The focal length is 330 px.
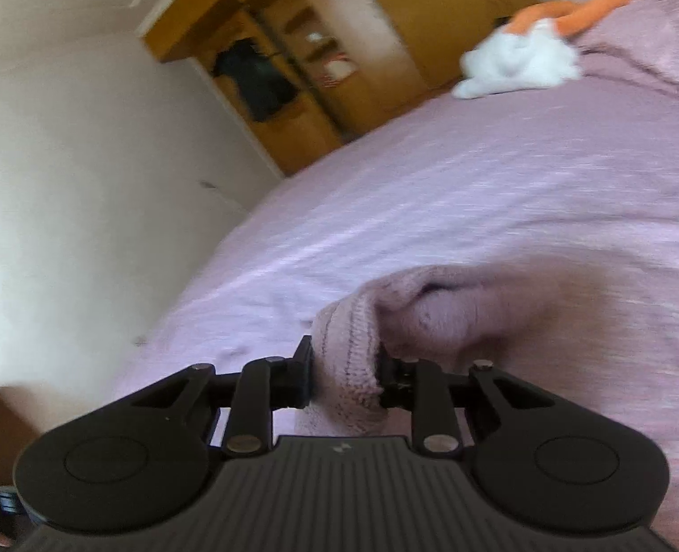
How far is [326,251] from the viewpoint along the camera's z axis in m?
0.598

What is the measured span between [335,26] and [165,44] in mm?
1772

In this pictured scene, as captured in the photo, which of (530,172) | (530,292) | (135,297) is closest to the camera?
(530,292)

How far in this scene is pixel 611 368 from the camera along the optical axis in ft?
0.533

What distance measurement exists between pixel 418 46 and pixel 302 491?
2833 mm

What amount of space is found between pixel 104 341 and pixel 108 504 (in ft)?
7.077

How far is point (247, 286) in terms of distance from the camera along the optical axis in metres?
0.716

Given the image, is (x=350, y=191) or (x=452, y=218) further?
(x=350, y=191)

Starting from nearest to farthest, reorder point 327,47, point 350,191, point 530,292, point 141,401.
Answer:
point 141,401, point 530,292, point 350,191, point 327,47

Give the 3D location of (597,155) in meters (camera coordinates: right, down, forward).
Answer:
(0.336, -0.155, 0.323)

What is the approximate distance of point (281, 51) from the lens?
109.73 inches

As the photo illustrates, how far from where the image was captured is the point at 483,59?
30.80 inches

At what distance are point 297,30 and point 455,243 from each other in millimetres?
3312

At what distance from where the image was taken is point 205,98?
309.4cm

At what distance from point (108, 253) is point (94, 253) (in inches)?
4.09

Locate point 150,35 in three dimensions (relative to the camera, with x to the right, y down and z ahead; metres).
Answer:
(-1.976, -2.457, 2.396)

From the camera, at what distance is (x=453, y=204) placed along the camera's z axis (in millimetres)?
458

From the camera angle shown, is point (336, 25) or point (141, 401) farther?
point (336, 25)

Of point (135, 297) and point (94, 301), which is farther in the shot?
point (135, 297)

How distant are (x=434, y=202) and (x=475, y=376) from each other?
45.3 cm

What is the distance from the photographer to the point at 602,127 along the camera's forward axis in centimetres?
35.9

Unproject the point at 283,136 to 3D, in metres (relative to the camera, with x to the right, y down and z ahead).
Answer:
(-0.618, -1.519, 3.435)

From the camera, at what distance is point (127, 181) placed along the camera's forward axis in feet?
6.905
